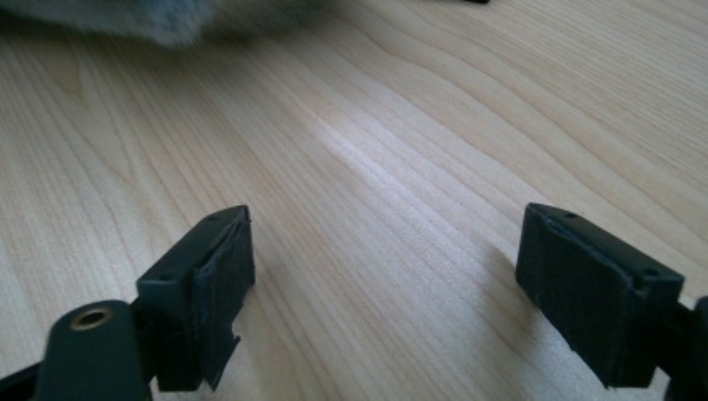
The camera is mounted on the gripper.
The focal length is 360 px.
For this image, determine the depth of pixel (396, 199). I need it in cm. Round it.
12cm
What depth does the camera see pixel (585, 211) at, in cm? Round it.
11cm
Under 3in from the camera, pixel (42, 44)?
No
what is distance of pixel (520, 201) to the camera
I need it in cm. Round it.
12cm
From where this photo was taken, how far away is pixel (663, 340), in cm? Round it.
6cm
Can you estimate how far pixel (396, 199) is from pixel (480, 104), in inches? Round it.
2in
